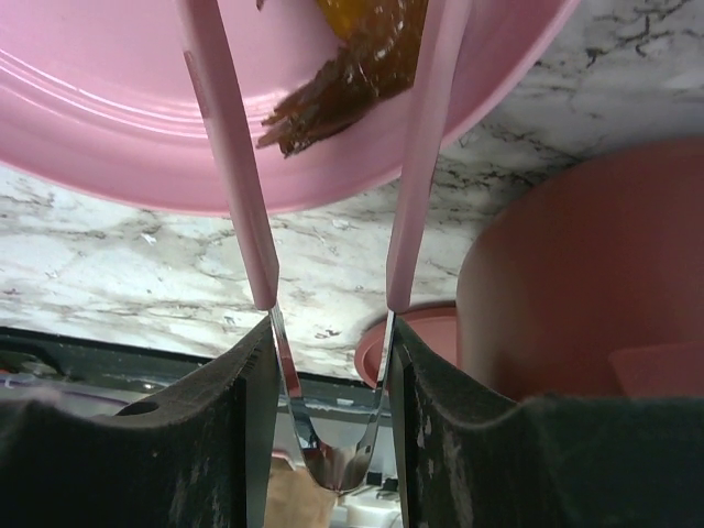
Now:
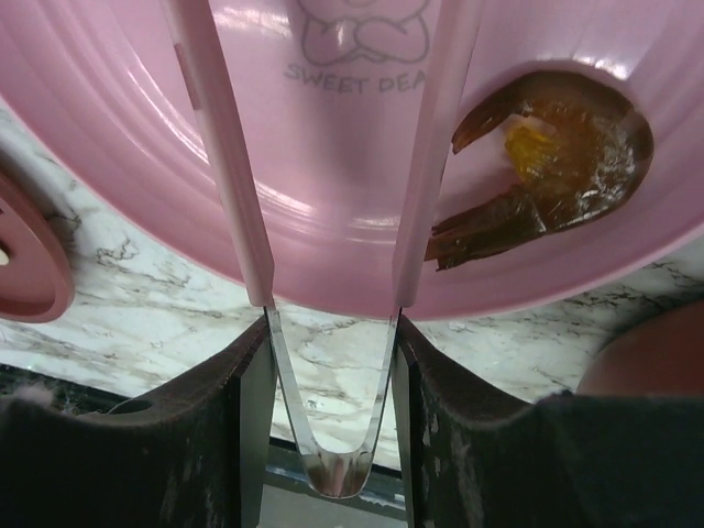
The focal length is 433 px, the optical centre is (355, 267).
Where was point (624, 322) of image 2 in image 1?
[499, 203]
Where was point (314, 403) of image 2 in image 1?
[230, 319]
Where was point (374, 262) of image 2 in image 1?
hidden
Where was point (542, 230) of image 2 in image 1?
[377, 96]
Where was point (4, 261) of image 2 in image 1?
out of view
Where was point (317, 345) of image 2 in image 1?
[212, 258]
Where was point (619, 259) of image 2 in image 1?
[450, 122]
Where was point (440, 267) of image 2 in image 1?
[285, 154]
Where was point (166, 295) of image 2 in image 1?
[38, 218]
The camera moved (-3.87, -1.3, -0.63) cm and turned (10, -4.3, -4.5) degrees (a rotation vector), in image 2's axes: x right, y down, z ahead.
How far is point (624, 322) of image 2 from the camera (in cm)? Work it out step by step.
In image 1: (499, 203)
Lens distortion: small
Without the rotation = (499, 203) rotated by (-10, 4.3, 4.5) degrees = (536, 291)
Shift in x = 536 - 624 = -88 px
Pixels from centre = 536 - 355 = 181 px
Depth = (focal length * move right - pixels from centre * move ahead) / shift = (433 * (-3.87) - 181 * (-0.63)) / (-88) = (-1675.71 - (-114.03)) / (-88) = -1561.68 / (-88) = 17.7 cm
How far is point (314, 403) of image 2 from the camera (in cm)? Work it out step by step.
In image 1: (230, 319)
Lens distortion: small
Without the rotation = (230, 319) rotated by (-10, 4.3, 4.5) degrees = (254, 387)
Shift in x = 254 - 314 = -60 px
Pixels from centre = 254 - 355 = -101 px
Depth = (focal length * move right - pixels from centre * move ahead) / shift = (433 * (-3.87) - (-101) * (-0.63)) / (-60) = (-1675.71 - 63.63) / (-60) = -1739.34 / (-60) = 29.0 cm
